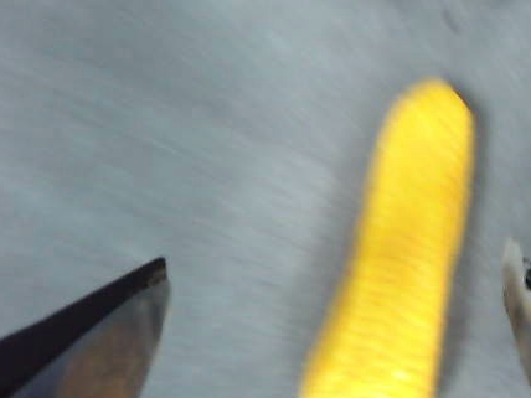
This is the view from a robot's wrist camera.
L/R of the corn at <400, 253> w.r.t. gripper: right
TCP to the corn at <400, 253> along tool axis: 6.4 centimetres
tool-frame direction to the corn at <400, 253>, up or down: down
